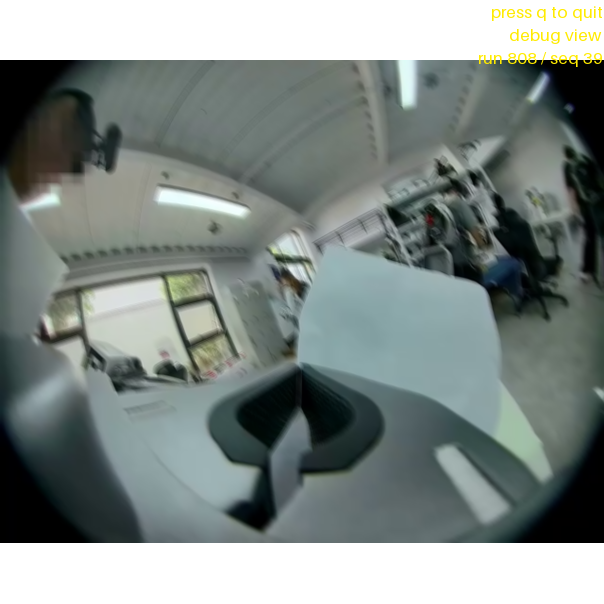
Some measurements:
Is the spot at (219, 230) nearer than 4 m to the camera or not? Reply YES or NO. YES.
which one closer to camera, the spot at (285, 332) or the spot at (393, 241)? The spot at (393, 241).
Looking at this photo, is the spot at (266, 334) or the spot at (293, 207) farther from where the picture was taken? The spot at (266, 334).
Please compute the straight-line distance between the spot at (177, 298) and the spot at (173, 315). 0.4 m.
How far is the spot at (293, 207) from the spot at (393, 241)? 2.0 m.
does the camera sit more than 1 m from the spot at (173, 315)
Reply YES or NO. YES.
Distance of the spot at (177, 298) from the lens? 2.3 m.
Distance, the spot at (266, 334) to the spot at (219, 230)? 2.2 m.
